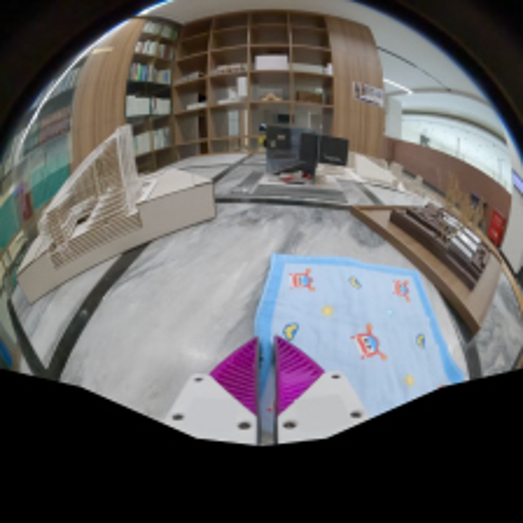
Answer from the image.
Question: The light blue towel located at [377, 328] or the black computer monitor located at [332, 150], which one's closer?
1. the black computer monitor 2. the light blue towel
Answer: 2

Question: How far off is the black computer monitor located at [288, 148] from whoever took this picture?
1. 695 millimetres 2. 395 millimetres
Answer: 1

